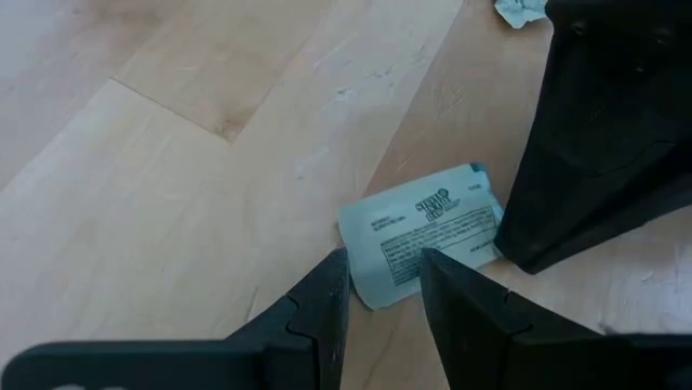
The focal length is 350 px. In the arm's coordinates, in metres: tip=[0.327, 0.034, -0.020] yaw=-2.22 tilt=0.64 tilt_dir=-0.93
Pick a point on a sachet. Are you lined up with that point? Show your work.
Sachet: at (426, 230)
Spot straight below the gripper: (381, 259)
Error right in the picture ≈ 0.013 m
Error up in the picture ≈ 0.008 m
Picture right, in the arm's axes = (cos(yaw), sin(yaw)) = (cos(-2.22), sin(-2.22)) = (-0.605, -0.797)
Picture up, in the arm's axes = (-sin(yaw), cos(yaw)) = (0.797, -0.605)
Move = error right · picture right + error up · picture up = 0.013 · (-0.605, -0.797) + 0.008 · (0.797, -0.605) = (-0.001, -0.015) m
Target = tip + move = (0.327, 0.034) + (-0.001, -0.015) = (0.326, 0.019) m
Distance to move = √((-0.001)² + (-0.015)²) = 0.015 m
Lined up (within 0.02 m)? 0.015 < 0.02, so yes
